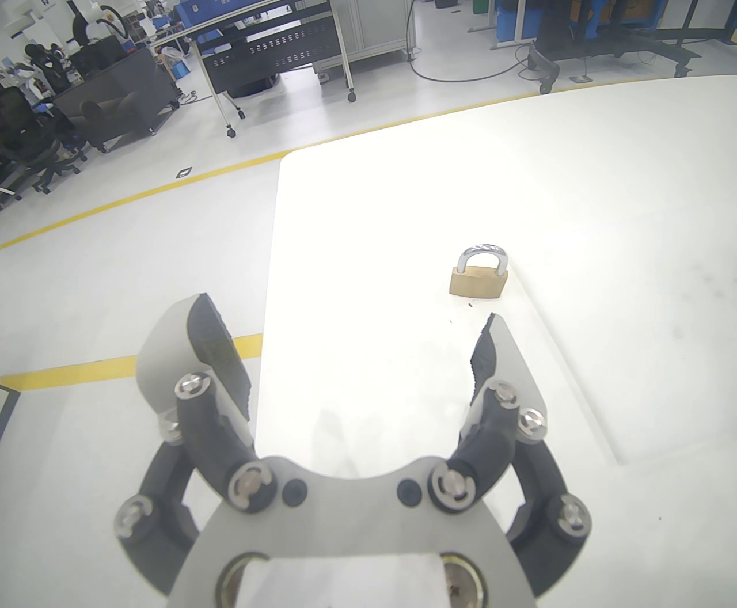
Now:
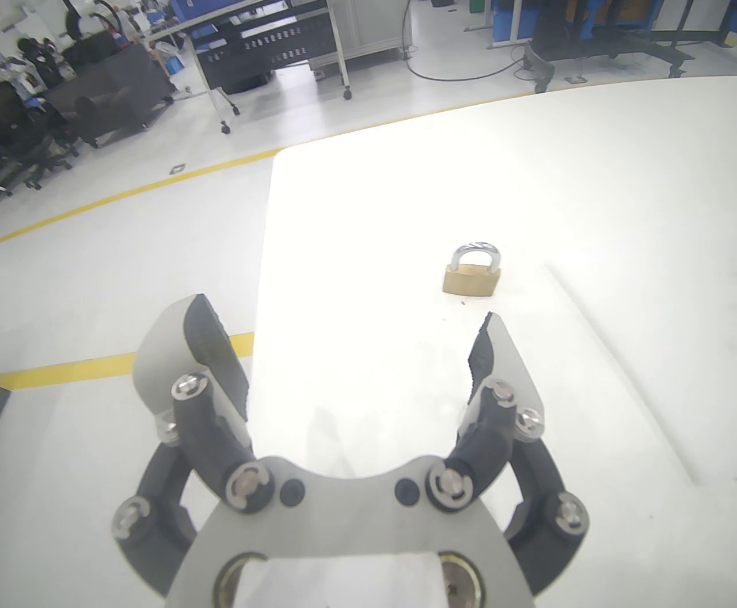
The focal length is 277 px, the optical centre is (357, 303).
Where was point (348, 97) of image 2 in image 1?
[352, 99]
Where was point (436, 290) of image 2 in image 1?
[443, 292]
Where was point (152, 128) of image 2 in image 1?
[159, 132]
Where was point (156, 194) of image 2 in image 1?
[163, 198]
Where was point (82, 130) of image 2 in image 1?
[89, 135]
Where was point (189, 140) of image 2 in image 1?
[195, 144]
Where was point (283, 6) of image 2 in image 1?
[287, 9]
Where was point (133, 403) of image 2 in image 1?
[141, 404]
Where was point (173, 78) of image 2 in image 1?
[179, 83]
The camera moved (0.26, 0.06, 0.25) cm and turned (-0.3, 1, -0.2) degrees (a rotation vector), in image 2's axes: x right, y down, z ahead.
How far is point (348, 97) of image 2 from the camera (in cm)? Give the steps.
Match in image 1: (352, 99)
Lens distortion: small
Corrected for the turn = (352, 99) rotated by (0.3, -1, 0.2) degrees = (348, 97)
Disparity in x = 348 − 348 = 0 px, too small to triangulate
Estimated depth ≈ 213.2 cm
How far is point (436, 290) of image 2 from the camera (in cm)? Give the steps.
Match in image 1: (443, 292)
Lens distortion: small
Corrected for the turn = (443, 292) rotated by (0.3, -1, 0.2) degrees = (438, 291)
Disparity in x = 438 − 436 = 2 px, too small to triangulate
Estimated depth ≈ 26.6 cm
